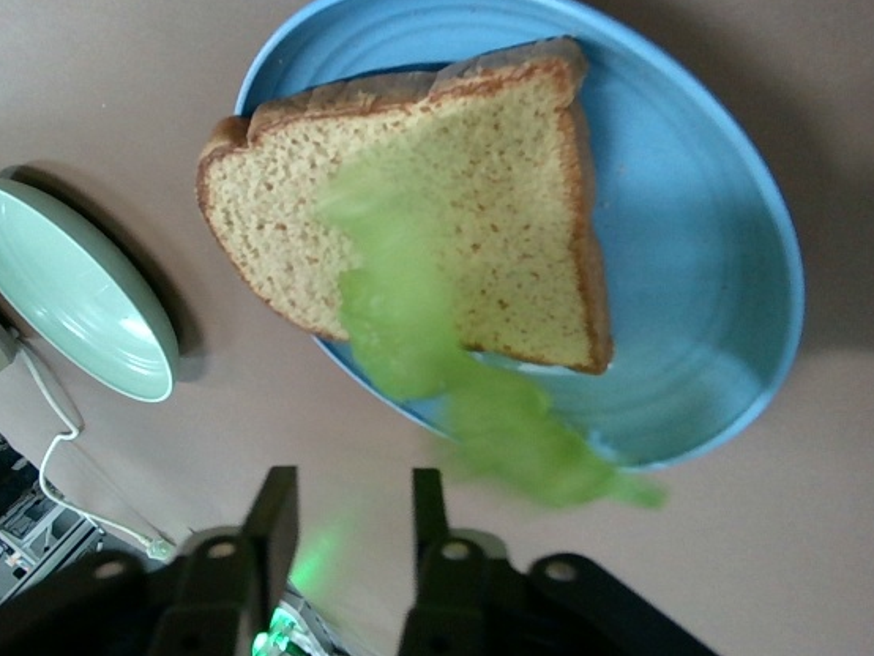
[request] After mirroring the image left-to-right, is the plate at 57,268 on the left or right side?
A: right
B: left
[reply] A
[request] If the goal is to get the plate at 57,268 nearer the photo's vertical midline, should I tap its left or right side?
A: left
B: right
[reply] A
